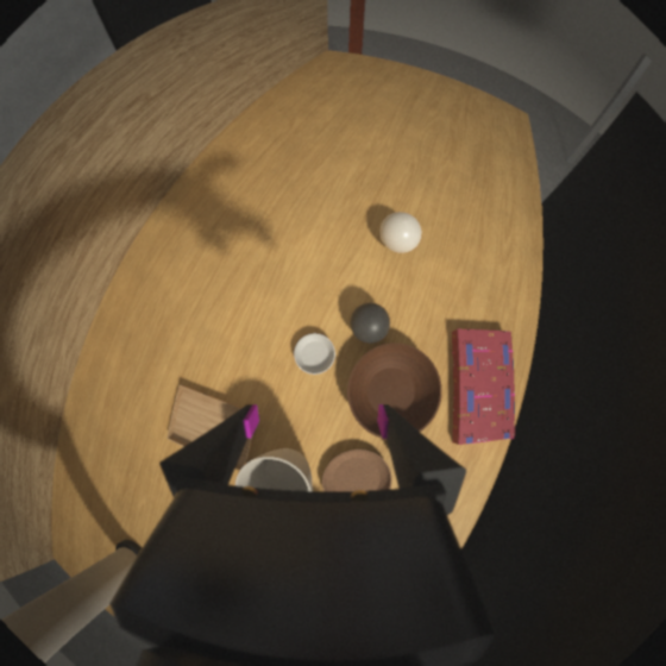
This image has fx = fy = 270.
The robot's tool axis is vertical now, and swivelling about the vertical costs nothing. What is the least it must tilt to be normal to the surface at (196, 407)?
0 deg
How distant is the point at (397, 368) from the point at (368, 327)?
8cm
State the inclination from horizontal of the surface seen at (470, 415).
0 deg
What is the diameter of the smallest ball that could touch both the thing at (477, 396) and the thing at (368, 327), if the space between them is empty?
11cm
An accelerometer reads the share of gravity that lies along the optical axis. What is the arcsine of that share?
77 deg
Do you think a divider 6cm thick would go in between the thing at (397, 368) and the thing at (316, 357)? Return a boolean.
false
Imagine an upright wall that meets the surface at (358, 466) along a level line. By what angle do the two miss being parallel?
90 deg
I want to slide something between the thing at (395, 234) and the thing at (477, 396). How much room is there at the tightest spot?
14cm
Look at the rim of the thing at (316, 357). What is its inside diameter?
5cm
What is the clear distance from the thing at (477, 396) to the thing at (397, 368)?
4cm
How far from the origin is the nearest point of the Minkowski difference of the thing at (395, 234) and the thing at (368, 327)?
10cm
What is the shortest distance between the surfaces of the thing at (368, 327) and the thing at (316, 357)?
3cm
